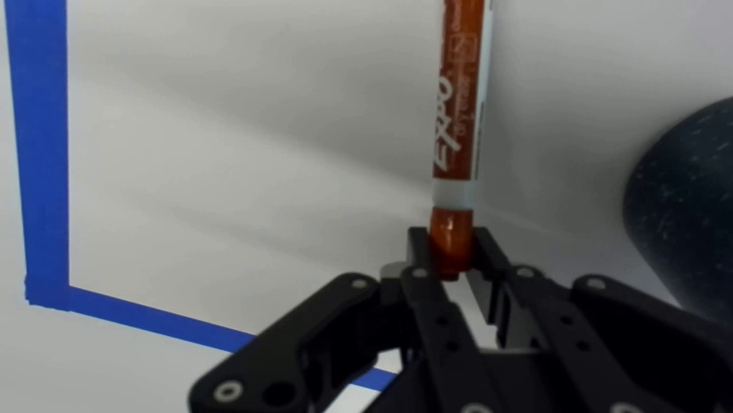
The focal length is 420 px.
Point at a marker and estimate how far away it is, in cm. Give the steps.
Position in the image: (451, 244)
Endpoints: (435, 137), (480, 141)
Size in the image = sqrt((480 - 435)^2 + (141 - 137)^2) = 45 px
Physical size ≈ 1.7 cm
Distance from the camera = focal length * physical size / size in the image = 420 * 1.7 / 45 = 15.9 cm
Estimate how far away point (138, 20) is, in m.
0.166
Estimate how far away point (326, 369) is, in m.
0.106
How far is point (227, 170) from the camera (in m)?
0.202
